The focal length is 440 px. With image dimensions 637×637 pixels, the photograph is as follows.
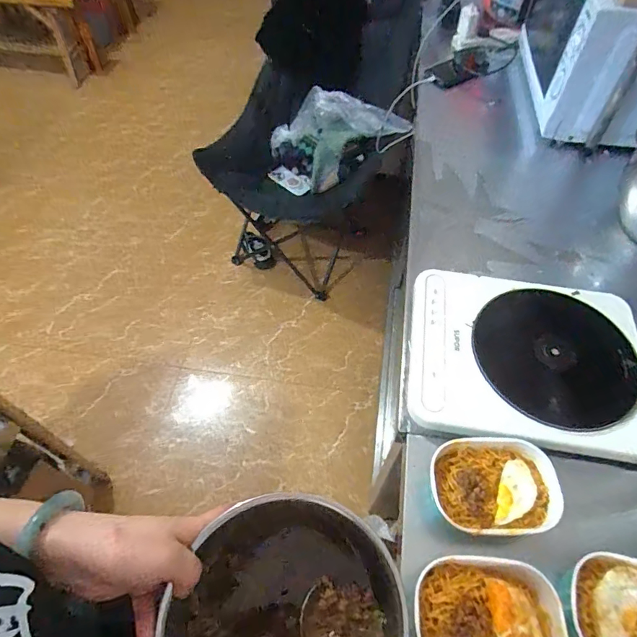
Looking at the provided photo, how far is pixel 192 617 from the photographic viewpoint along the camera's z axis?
14.23 inches

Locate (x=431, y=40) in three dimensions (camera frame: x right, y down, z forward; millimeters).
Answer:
(295, -728, 1153)

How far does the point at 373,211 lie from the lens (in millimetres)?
1611

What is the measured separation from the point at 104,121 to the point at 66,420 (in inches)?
61.88

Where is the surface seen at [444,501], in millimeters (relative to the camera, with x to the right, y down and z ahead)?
(137, 199, 474)

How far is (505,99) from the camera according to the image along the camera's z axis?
1039 millimetres

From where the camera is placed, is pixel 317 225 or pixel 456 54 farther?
pixel 317 225

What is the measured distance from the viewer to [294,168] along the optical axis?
4.856ft

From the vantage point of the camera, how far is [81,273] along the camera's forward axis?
1564mm

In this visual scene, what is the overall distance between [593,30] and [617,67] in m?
0.079

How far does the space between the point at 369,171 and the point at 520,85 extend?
53.2 centimetres

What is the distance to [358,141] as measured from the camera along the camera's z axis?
1.416 meters

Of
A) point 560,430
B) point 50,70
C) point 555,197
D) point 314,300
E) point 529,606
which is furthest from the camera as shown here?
point 50,70

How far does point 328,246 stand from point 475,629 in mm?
1351

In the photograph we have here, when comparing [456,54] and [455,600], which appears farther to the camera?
[456,54]

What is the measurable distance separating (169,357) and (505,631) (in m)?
1.236

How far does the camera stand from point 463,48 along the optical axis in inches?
45.55

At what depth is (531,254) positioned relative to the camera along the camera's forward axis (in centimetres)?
75.3

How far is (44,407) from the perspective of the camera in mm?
1294

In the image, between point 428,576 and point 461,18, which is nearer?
point 428,576

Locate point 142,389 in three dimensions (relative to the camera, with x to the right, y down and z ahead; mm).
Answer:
(-550, 221, 1376)

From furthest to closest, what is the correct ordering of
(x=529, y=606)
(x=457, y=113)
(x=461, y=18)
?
(x=461, y=18) > (x=457, y=113) > (x=529, y=606)

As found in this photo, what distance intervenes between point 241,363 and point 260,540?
104.2 cm
